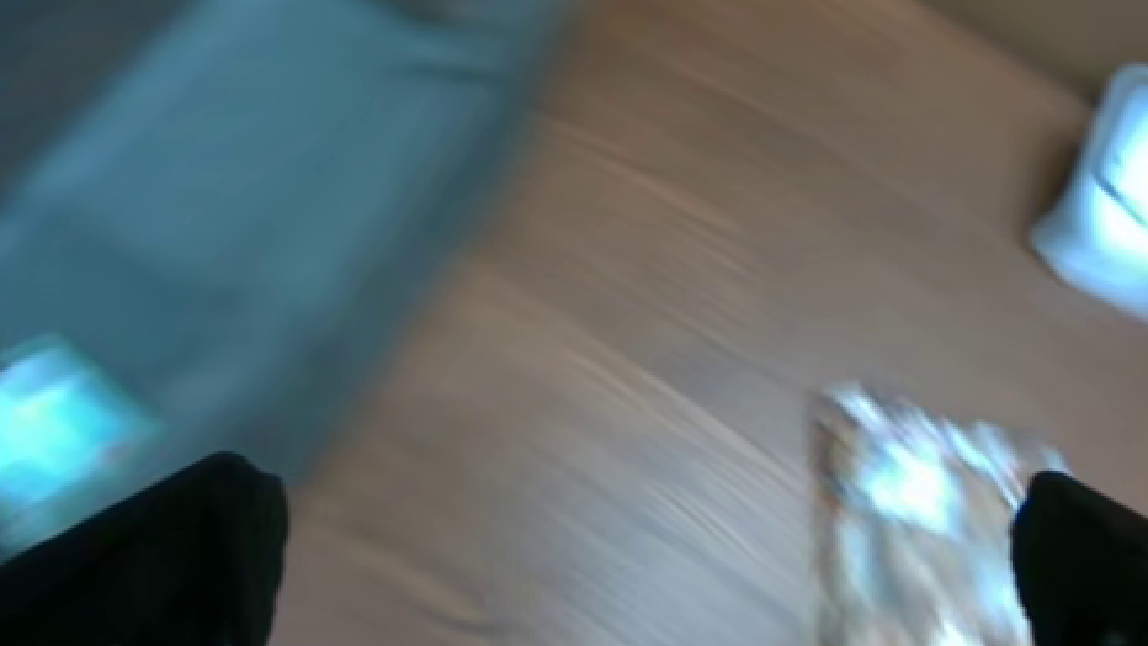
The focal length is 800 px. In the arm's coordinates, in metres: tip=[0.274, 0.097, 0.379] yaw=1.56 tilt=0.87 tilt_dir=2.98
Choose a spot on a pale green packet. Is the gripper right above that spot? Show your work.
Pale green packet: pixel (20, 457)
Going straight down, the gripper lands at: (525, 551)
Gap right in the picture ≈ -0.244 m
Gap up in the picture ≈ 0.037 m
Picture right, in the arm's axes = (cos(yaw), sin(yaw)) = (cos(1.56), sin(1.56)) = (0.011, 1.000)
Picture up, in the arm's axes = (-sin(yaw), cos(yaw)) = (-1.000, 0.011)
Move = gap right · picture right + gap up · picture up = -0.244 · (0.011, 1.000) + 0.037 · (-1.000, 0.011) = (-0.040, -0.244) m
New position = tip + move = (0.274, 0.097) + (-0.040, -0.244) = (0.234, -0.147) m
Length of the move = √((-0.040)² + (-0.244)²) = 0.247 m
Lined up (within 0.02 m)? 0.247 ≥ 0.02, so no
